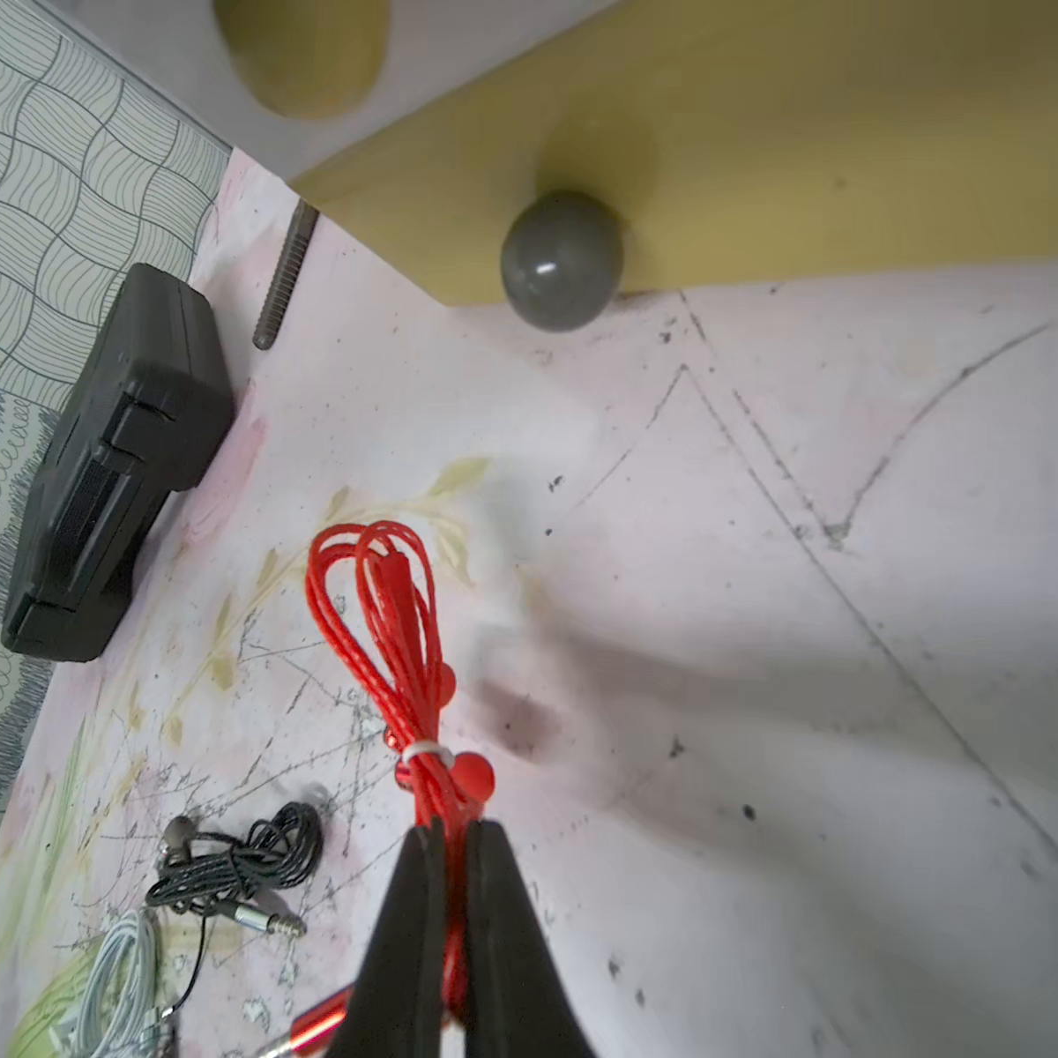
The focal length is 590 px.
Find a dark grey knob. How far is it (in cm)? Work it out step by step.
Location: (563, 262)
Edges: (500, 260), (623, 260)
Size in the image = 623 - 500 = 123 px
True size ≈ 2.8 cm
Distance from the camera = focal length · true size / size in the image = 590 · 2.8 / 123 = 13.4 cm
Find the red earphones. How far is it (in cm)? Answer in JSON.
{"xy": [395, 622], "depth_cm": 12.5}
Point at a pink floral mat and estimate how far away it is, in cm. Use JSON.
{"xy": [892, 641], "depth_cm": 10.4}
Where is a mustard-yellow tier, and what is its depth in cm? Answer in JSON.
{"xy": [892, 137], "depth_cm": 9.1}
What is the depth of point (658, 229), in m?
0.13
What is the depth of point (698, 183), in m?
0.12
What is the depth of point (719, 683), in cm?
12.3
